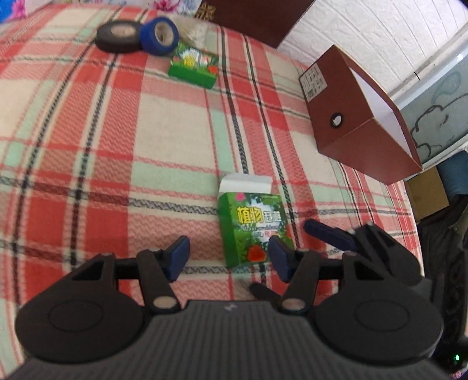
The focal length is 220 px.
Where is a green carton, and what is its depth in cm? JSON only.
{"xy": [254, 226], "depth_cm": 17.2}
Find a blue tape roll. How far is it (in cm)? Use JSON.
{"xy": [159, 35], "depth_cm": 22.1}
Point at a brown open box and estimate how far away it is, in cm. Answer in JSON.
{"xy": [360, 117], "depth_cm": 24.4}
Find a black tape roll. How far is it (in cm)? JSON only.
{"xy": [118, 36], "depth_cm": 20.3}
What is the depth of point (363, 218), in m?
0.30
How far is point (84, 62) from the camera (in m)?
0.18
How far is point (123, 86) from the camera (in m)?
0.20
